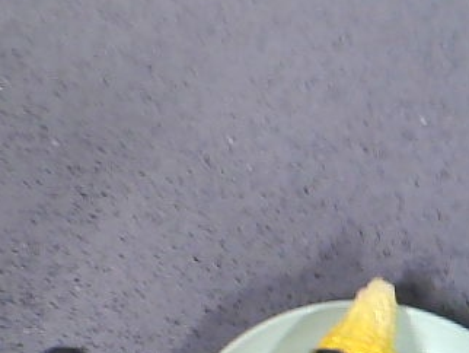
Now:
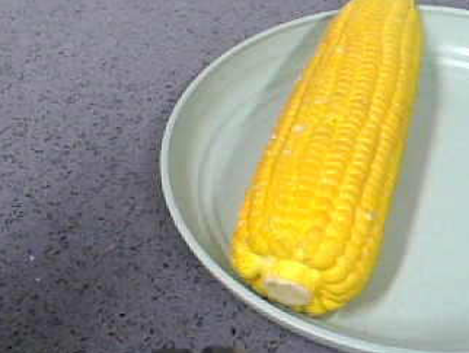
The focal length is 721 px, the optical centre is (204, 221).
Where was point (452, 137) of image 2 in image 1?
out of view
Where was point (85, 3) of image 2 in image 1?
[99, 206]
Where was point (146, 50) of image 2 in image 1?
[153, 282]
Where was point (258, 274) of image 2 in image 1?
out of view
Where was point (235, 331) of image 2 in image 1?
out of view
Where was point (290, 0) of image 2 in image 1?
[297, 219]
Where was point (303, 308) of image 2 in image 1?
out of view
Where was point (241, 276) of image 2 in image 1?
out of view
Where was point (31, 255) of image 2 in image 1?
out of view
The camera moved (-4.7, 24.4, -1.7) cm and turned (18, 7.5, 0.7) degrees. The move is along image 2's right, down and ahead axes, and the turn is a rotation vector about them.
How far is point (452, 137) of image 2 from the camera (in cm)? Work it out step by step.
In image 1: out of view, so can't triangulate
Depth by eye ≈ 31.4 cm
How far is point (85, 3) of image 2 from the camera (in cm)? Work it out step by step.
In image 1: (99, 206)
Lens distortion: small
With the camera's turn undone = (99, 206) rotated by (-18, -7.5, -0.7) degrees = (-7, 444)
Shift in y = 444 − 3 = 441 px
Pixels from centre = 444 − 221 = 223 px
Depth = (focal length × move down − pixels from centre × move ahead) ÷ shift = (721 × 24.4 − 223 × (-1.7)) ÷ 441 = (17592.4 − (-379.1)) ÷ 441 = 17971.5 ÷ 441 = 40.8 cm
